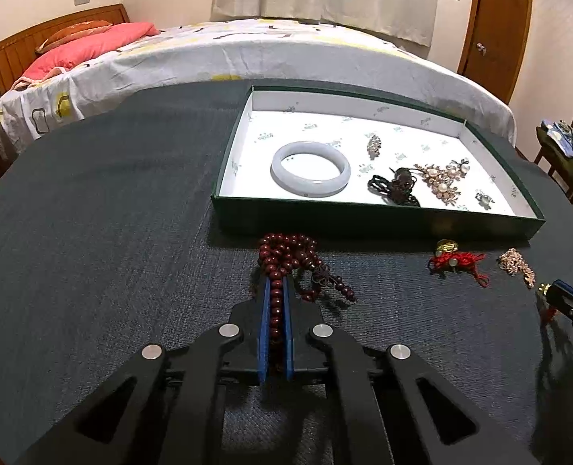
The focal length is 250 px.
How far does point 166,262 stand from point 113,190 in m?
0.105

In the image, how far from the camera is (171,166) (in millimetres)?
209

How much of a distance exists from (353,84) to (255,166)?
0.409 m

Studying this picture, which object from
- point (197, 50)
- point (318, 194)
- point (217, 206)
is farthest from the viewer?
point (197, 50)

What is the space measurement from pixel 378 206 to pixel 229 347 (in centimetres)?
11.4

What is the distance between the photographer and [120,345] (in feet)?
0.355

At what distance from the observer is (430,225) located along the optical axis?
0.508 ft

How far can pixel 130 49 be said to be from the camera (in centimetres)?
57.3

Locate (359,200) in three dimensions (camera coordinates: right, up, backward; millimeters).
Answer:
(60, 26, -195)

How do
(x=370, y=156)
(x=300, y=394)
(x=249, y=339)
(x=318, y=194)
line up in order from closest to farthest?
(x=249, y=339) → (x=300, y=394) → (x=318, y=194) → (x=370, y=156)

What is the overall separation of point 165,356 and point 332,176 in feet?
0.626

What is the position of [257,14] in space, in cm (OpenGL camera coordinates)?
(-18.9, 157.3, -126.7)

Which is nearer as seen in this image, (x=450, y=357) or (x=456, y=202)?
(x=450, y=357)

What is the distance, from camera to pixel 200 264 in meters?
0.149

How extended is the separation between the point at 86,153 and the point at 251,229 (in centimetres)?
25.6

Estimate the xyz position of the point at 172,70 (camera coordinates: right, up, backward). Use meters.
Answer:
(-0.269, 0.384, -0.449)

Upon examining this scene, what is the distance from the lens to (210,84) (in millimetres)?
431

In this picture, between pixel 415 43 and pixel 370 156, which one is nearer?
pixel 370 156

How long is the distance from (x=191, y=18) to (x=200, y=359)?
219.1 centimetres

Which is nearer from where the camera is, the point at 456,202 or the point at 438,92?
the point at 456,202

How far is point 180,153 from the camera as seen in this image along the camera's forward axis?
22.3 centimetres

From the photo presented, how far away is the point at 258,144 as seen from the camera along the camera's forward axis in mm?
238

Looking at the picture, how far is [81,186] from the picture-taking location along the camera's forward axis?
0.187 m
